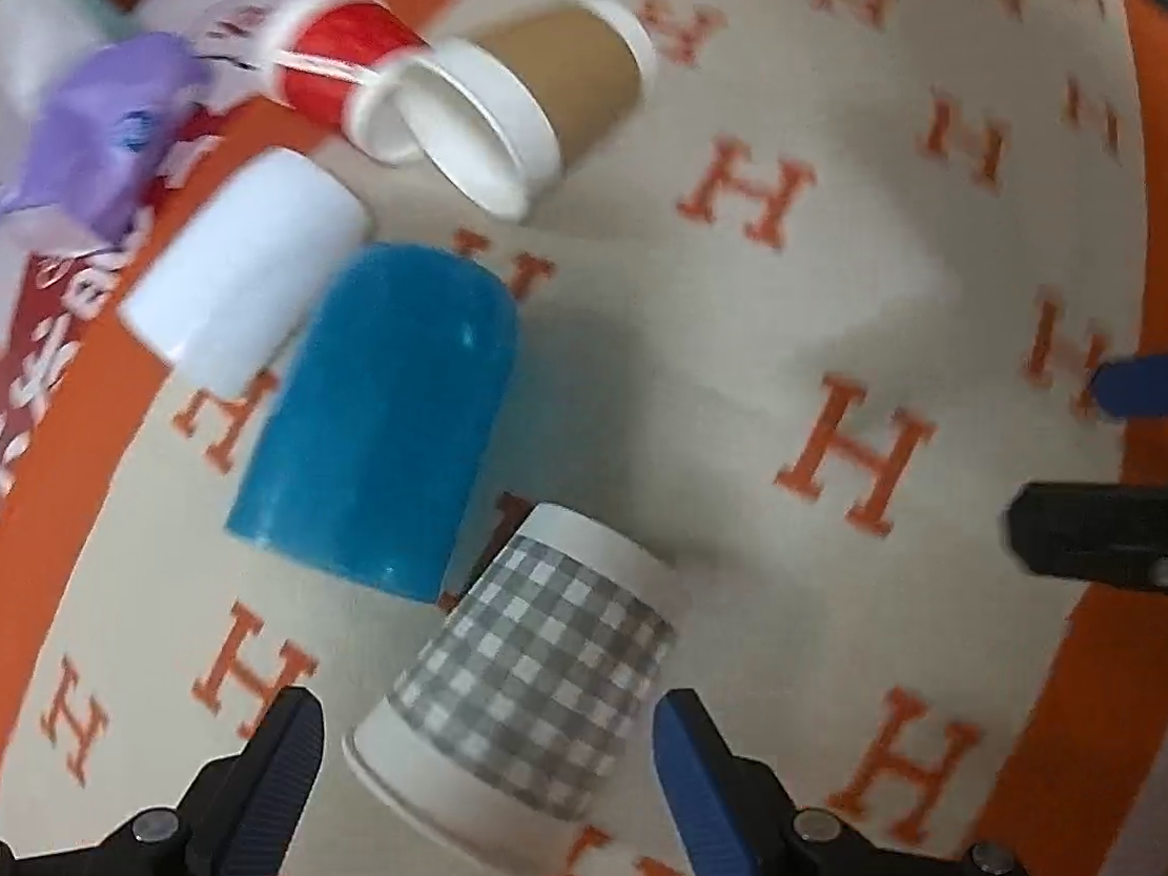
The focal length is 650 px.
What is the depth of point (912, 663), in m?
0.183
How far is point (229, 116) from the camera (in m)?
0.306
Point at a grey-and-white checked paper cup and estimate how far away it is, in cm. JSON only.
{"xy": [493, 744], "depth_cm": 14.9}
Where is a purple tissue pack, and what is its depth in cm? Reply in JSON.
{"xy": [107, 126], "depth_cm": 26.9}
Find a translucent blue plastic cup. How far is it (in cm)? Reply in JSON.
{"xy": [364, 468], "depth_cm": 18.1}
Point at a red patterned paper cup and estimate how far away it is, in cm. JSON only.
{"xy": [329, 55], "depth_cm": 21.4}
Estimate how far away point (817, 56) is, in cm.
22.2
